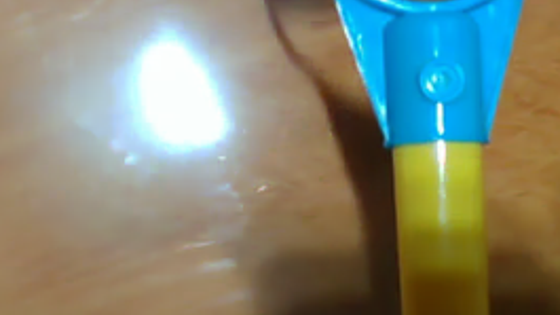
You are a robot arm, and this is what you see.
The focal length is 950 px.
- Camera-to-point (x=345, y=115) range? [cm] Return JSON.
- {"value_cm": 33.7}
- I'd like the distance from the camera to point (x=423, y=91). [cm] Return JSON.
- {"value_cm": 16.9}
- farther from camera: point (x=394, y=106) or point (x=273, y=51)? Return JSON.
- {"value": "point (x=273, y=51)"}
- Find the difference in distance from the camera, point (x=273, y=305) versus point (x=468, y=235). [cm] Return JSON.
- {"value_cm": 16.5}
